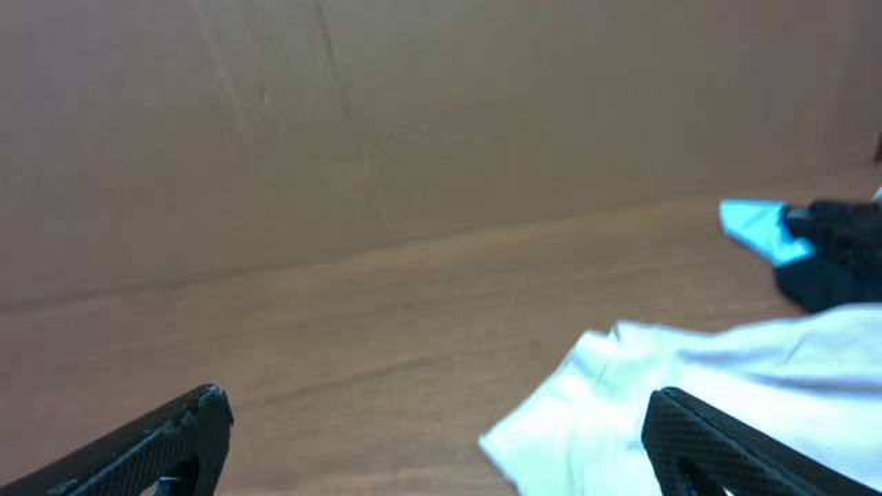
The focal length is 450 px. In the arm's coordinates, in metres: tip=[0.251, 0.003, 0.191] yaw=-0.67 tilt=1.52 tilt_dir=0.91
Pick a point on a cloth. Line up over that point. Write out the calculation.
Cloth: pixel (786, 372)
Going straight down, the gripper lands: below the image
Offset right in the image ≈ 0.203 m
Offset up in the image ≈ 0.159 m
Image right, in the arm's axes = (cos(yaw), sin(yaw)) = (cos(-0.67), sin(-0.67)) = (0.784, -0.621)
Image up, in the arm's axes = (-sin(yaw), cos(yaw)) = (0.621, 0.784)
Move = offset right × image right + offset up × image up = 0.203 × (0.784, -0.621) + 0.159 × (0.621, 0.784) = (0.258, -0.001) m
Target = tip + move = (0.251, 0.003) + (0.258, -0.001) = (0.509, 0.002) m
Distance to move = √(0.258² + (-0.001)²) = 0.258 m
Lined up before moving (within 0.02 m)? 0.258 ≥ 0.02, so no
